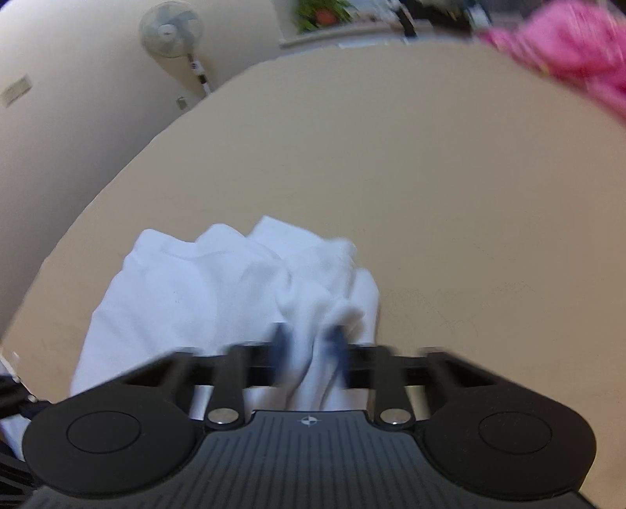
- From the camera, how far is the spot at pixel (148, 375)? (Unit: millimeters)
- Roughly 73 mm
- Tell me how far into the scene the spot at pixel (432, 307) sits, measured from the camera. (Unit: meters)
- Roughly 0.225 m
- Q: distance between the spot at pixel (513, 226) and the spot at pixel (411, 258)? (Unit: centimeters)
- Roughly 12.3 cm
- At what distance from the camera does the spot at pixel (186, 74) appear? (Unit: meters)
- Roughly 1.762 m
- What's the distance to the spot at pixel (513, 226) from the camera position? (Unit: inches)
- Roughly 10.0 in
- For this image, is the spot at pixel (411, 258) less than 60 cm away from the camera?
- Yes
